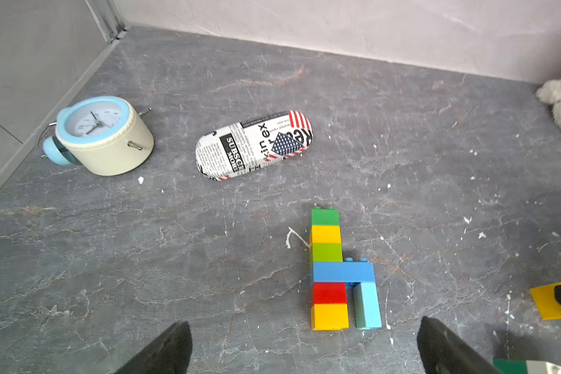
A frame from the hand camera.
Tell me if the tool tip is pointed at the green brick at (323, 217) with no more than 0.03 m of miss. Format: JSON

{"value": false}

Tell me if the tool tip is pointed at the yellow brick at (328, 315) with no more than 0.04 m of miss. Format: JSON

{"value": false}

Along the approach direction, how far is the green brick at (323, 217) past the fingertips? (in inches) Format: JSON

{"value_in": 6.7}

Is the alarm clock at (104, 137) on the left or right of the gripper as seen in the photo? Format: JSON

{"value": "left"}

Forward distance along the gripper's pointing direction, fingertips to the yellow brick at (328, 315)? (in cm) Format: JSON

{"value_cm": 9.1}

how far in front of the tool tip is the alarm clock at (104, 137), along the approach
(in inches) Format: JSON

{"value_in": 8.0}

